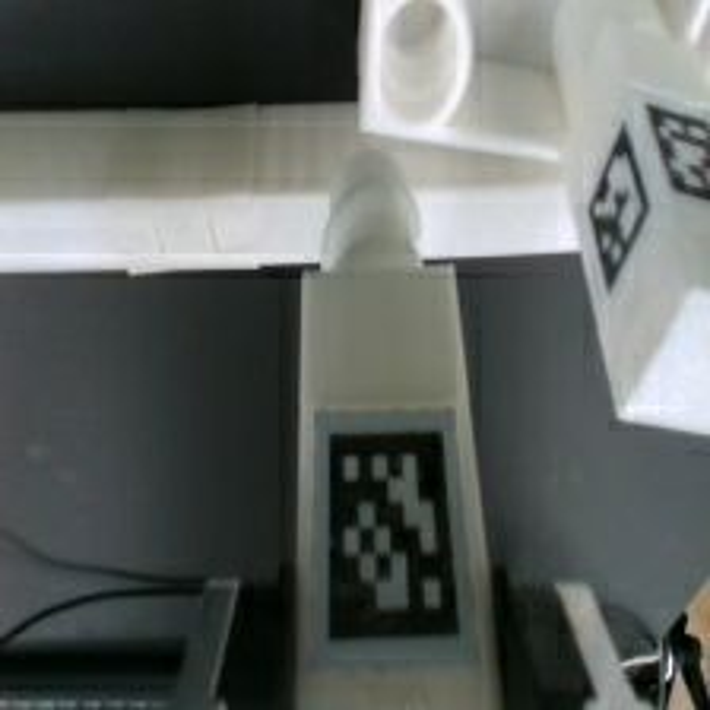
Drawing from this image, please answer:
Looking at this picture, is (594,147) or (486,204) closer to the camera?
(594,147)

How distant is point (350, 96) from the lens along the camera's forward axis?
0.20 metres

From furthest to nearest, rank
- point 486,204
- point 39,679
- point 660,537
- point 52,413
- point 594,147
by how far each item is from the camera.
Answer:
point 39,679
point 660,537
point 52,413
point 486,204
point 594,147

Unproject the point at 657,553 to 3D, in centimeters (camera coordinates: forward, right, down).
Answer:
(39.6, 23.5, 9.0)

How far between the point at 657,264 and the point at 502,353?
14.9 centimetres

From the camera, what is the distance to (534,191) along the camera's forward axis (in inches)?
7.19

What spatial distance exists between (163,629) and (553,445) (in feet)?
1.14

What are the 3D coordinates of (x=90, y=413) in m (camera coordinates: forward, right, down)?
(0.299, -0.160, 0.022)

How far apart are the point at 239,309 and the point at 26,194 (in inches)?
3.84

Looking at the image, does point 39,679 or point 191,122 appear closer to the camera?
point 191,122

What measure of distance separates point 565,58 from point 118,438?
274 millimetres

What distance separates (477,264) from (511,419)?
0.285 feet

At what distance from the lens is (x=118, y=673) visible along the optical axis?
463 millimetres

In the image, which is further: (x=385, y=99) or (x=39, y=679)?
(x=39, y=679)

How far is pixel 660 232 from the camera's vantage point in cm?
12.8

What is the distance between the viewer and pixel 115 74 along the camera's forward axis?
193mm

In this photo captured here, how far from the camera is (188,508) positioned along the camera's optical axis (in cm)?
35.5

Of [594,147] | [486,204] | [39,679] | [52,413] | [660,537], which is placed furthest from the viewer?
[39,679]

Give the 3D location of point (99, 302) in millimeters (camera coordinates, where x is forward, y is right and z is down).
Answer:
(254, -132, -13)

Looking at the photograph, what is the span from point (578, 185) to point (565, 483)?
0.678 feet

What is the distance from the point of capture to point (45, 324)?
26.2 cm

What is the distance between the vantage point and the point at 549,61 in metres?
0.19

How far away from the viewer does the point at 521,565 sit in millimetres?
403
